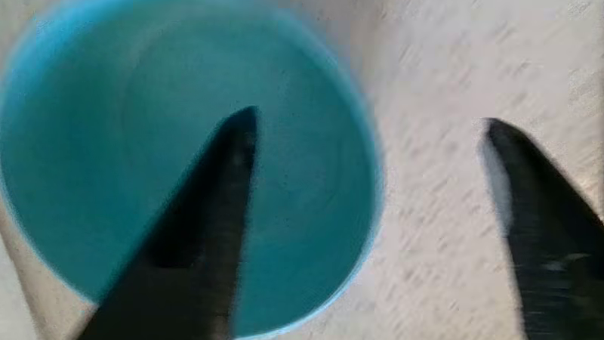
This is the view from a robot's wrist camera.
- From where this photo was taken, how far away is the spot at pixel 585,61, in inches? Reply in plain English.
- The spot at pixel 585,61 lies at roughly 6.8 inches from the camera.
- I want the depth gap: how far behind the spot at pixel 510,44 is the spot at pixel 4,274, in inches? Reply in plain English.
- Taking the spot at pixel 510,44 as the reference, the spot at pixel 4,274 is farther away by 2.2 inches.
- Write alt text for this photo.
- Dark gripper fingers over a teal bowl on a speckled surface.
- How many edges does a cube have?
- Twelve edges
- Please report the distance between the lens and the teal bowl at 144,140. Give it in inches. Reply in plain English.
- Measured from the camera, the teal bowl at 144,140 is 7.8 inches away.
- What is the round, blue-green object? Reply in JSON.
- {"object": "bowl"}
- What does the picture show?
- A blurry close-up looks down on an empty teal bowl on a pale, speckled surface, with two dark gripper fingers reaching into view.
